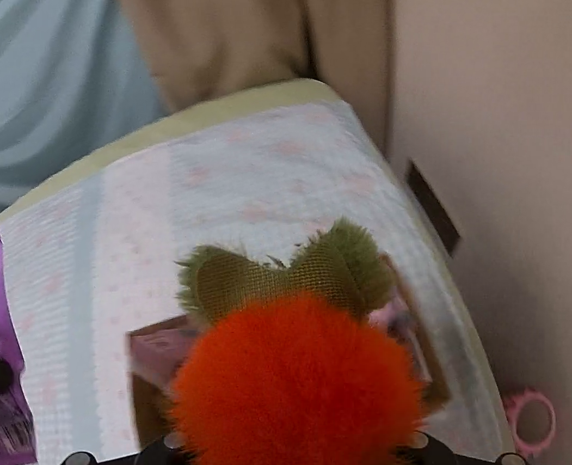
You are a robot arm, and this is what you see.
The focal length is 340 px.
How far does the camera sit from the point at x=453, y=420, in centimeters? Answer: 31.7 cm
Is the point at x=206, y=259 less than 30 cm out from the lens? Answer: yes
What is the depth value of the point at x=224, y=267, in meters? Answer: 0.113 m
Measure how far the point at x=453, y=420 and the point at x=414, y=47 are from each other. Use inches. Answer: 27.1 in
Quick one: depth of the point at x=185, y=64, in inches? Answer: 28.0 in
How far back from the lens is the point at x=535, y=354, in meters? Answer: 0.439 m
